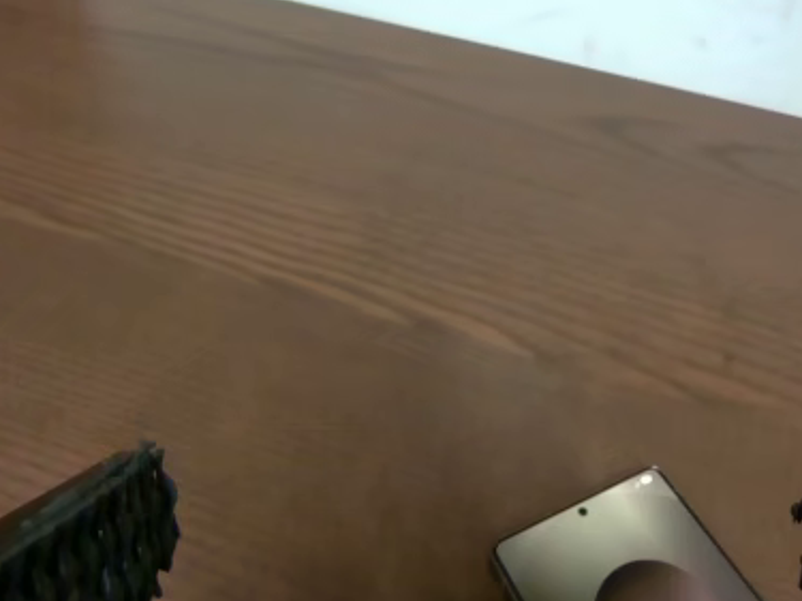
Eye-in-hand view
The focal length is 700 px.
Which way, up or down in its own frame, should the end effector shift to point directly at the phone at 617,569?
down

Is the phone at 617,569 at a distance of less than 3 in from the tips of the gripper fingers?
no

